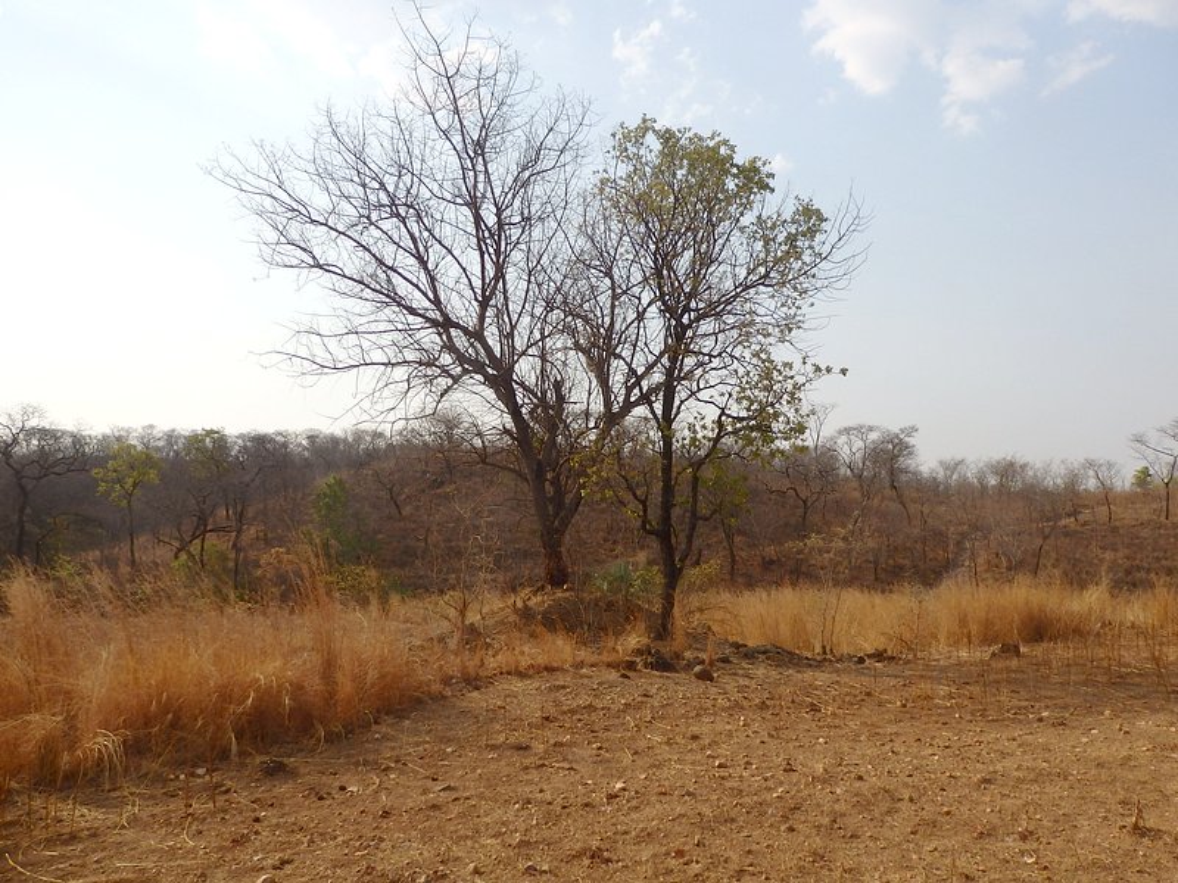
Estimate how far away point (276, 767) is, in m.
3.938
